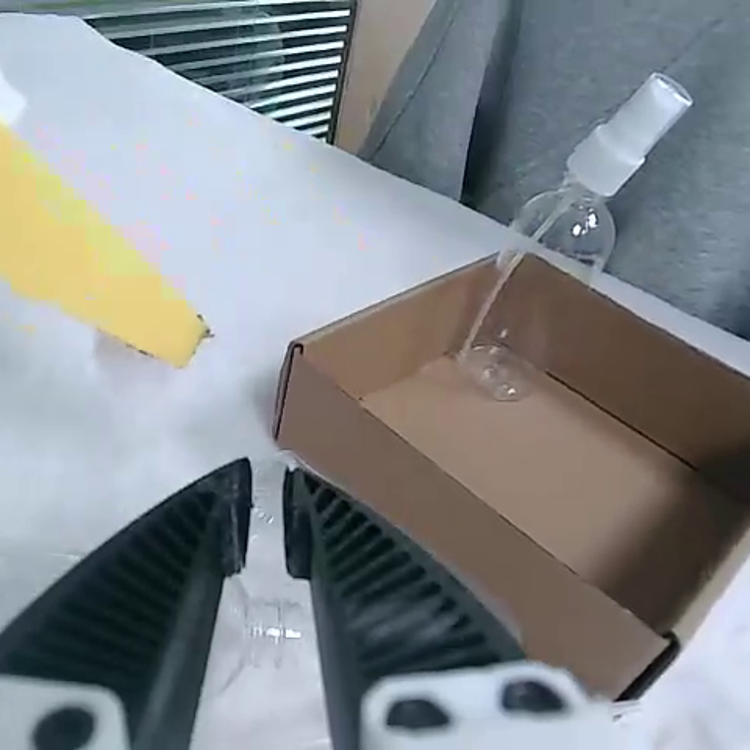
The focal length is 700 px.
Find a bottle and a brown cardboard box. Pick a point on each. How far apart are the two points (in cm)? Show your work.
Bottle: pixel (569, 217), depth ≈ 27.3 cm
Brown cardboard box: pixel (603, 500), depth ≈ 29.0 cm
Difference across the image ≈ 11.4 cm
Depth difference = 29.0 - 27.3 = 1.7 cm
Distance = sqrt(difference across the image^2 + depth difference^2) = sqrt(11.4^2 + 1.7^2) = 11.5 cm
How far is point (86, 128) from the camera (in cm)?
46.9
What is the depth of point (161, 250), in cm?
37.8
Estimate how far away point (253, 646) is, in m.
0.223
